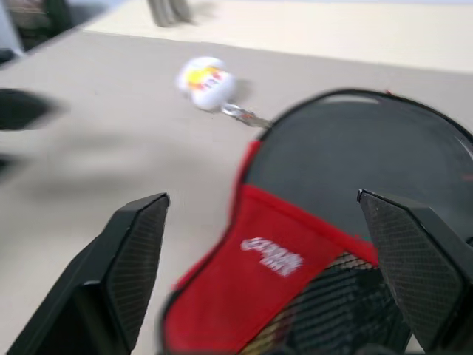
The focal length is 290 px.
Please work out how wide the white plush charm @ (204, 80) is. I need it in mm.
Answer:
63 millimeters
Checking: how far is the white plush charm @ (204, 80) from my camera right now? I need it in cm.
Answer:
31.7 centimeters
